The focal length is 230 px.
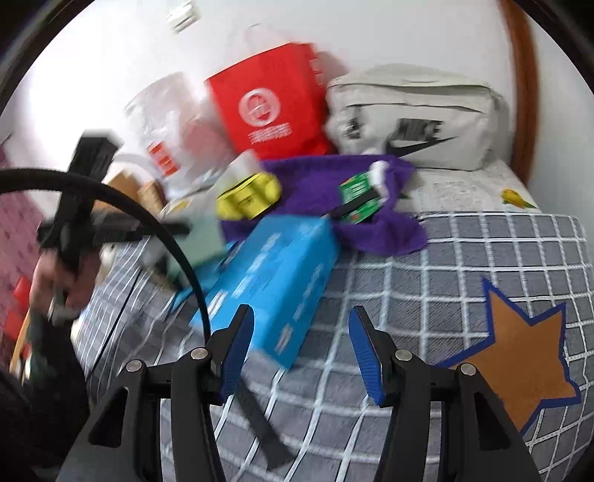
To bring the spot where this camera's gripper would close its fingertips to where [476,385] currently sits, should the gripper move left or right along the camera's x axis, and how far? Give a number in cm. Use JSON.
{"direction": "right", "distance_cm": 5.9}

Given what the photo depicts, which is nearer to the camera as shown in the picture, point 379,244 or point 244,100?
point 379,244

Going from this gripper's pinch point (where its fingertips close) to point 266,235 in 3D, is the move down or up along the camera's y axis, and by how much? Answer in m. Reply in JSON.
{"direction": "up", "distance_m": 0.055}

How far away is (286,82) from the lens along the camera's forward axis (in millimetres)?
350

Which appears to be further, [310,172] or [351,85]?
[310,172]

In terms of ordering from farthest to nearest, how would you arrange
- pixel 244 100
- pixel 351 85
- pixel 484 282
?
pixel 244 100 > pixel 351 85 > pixel 484 282

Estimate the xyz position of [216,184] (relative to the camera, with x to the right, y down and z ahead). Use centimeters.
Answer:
(-14.8, -11.5, 36.1)

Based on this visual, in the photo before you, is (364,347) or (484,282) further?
(484,282)

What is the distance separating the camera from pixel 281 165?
1.495 ft

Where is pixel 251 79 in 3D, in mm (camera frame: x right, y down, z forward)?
(-104, -353, 359)

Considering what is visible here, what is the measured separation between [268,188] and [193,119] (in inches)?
12.03

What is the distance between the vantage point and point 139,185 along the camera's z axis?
85.6cm

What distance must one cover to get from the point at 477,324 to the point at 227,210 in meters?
0.369

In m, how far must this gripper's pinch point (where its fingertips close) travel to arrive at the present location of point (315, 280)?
0.097

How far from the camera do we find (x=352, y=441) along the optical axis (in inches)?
4.91

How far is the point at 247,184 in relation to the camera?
380 mm

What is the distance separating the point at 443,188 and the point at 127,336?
1.825ft

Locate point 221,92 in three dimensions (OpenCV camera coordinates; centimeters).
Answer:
(-18.3, -35.8, 39.7)

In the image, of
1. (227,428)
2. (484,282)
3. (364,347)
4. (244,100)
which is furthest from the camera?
(244,100)

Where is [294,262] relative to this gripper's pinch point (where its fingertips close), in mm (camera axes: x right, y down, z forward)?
(-8, -27, 76)

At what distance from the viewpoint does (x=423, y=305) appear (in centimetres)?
19.6

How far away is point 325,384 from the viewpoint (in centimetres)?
17.0

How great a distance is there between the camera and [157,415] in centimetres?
5.3

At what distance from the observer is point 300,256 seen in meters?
0.210

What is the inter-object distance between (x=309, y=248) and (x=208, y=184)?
0.442 m

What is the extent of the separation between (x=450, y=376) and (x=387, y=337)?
3.2 centimetres

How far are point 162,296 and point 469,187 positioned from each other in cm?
53.4
